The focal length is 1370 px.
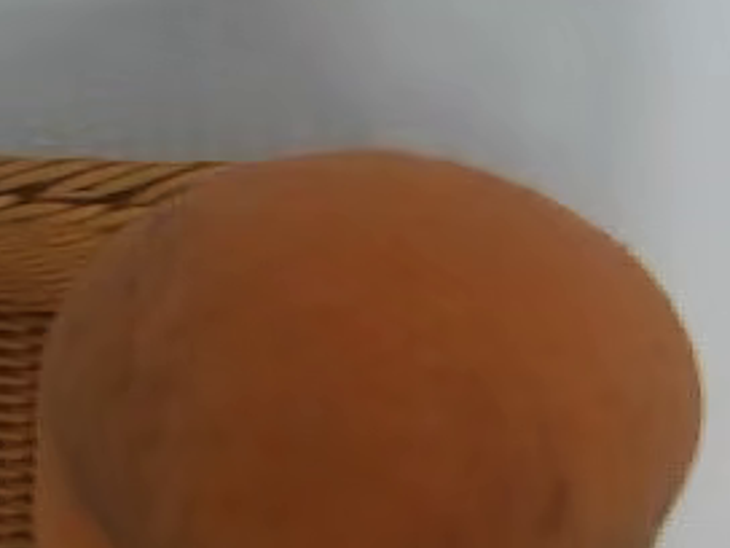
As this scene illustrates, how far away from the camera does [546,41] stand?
368 mm

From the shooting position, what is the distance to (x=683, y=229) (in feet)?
1.15

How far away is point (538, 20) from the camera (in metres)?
0.37

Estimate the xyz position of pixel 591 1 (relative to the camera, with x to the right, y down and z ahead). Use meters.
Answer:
(0.059, -0.071, 0.366)

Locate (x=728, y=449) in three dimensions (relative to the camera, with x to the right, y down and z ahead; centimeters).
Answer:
(8.9, 4.3, 34.0)

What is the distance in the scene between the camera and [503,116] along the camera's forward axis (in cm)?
36.9

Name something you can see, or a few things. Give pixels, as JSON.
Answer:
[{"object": "orange", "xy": [379, 458]}]

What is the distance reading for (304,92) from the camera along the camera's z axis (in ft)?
1.27

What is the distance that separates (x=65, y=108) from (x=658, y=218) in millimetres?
177

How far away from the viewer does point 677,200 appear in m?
0.35

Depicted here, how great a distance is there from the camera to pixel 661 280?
35.1cm

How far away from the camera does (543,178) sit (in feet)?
1.19
